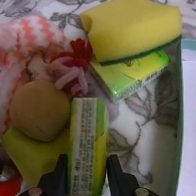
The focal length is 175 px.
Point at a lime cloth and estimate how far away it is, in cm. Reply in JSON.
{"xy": [32, 154], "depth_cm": 13.4}
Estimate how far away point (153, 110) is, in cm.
15.0
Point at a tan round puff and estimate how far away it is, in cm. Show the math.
Pixel: (39, 111)
Endpoints: (26, 134), (54, 84)
Size in pixels = √((54 - 26)² + (134 - 84)²) = 57 px
Actual size ≈ 4.8 cm
Depth = focal length · actual size / size in pixels = 175 · 4.8 / 57 = 14.7 cm
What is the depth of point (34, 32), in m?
0.15
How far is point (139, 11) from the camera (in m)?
0.12
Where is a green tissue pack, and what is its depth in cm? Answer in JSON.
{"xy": [87, 140], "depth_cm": 10.7}
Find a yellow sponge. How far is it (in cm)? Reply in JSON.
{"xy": [131, 26], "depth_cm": 11.1}
